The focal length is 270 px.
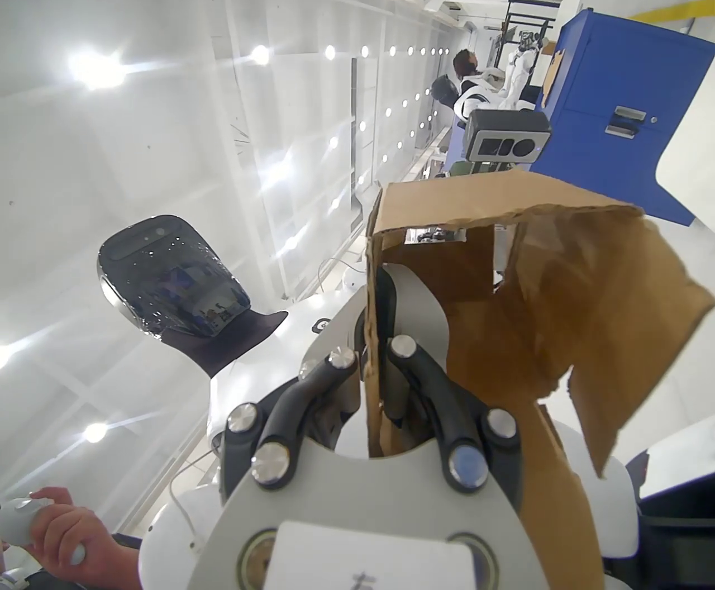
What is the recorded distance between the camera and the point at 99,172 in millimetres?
2362

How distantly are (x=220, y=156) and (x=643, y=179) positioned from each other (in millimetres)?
3959

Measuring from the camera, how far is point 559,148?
1.073m

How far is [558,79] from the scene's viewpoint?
105.9 cm

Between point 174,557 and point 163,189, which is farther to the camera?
point 163,189

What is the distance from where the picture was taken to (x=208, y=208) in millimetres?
3340

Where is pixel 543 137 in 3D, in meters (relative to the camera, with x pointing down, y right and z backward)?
(-0.121, 0.142, -0.219)

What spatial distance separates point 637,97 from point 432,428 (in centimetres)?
140.5

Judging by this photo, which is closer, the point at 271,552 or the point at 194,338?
the point at 271,552

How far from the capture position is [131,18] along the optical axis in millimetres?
2198

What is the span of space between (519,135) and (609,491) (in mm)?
505

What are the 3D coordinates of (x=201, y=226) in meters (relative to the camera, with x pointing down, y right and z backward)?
(-0.734, -2.170, -3.327)

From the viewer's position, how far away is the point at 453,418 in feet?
0.210

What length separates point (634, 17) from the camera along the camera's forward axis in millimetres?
2012

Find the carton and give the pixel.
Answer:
[558, 312]

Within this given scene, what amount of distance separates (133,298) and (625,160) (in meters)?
1.529

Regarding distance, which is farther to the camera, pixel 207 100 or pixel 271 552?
pixel 207 100

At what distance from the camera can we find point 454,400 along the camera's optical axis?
6.8 cm
